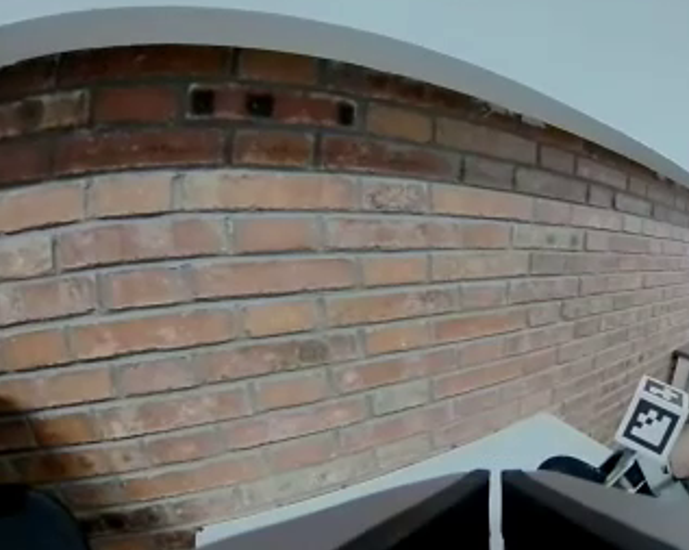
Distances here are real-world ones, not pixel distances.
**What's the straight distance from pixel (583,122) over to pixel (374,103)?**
37.4 centimetres.

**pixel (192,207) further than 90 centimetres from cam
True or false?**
False.

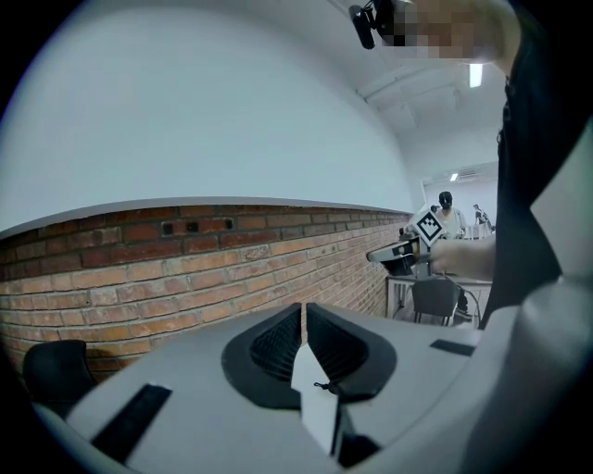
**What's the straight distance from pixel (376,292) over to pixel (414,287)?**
37.2 centimetres.

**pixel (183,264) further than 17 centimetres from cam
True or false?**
True.

